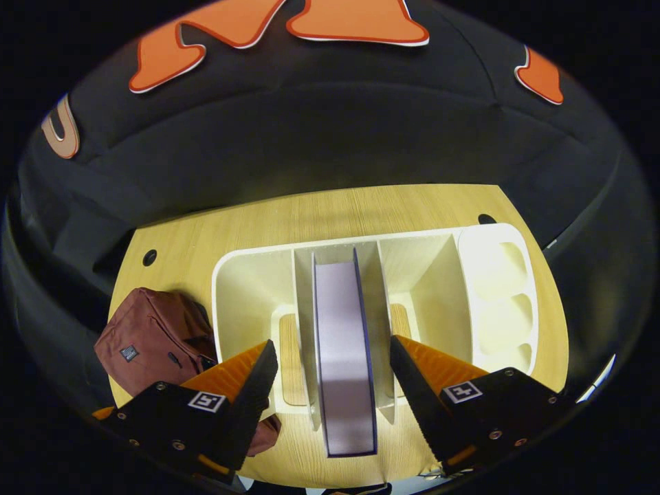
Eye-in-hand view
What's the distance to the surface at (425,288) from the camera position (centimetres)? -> 28 centimetres
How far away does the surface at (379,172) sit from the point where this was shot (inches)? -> 17 inches
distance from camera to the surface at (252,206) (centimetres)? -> 50 centimetres
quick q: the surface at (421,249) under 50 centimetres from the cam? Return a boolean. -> True
